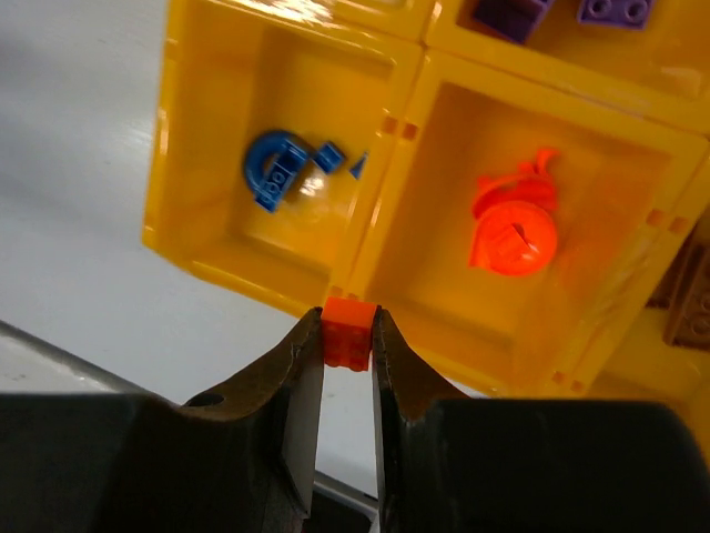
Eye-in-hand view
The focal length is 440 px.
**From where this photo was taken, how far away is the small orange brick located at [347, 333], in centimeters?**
13.3 centimetres

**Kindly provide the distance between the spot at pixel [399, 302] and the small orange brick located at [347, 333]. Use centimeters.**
17.1 centimetres

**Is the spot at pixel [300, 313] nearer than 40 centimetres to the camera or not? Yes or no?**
Yes

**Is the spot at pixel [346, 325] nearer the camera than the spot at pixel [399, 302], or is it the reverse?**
The spot at pixel [346, 325]

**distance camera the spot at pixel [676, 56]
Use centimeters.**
22.1 centimetres

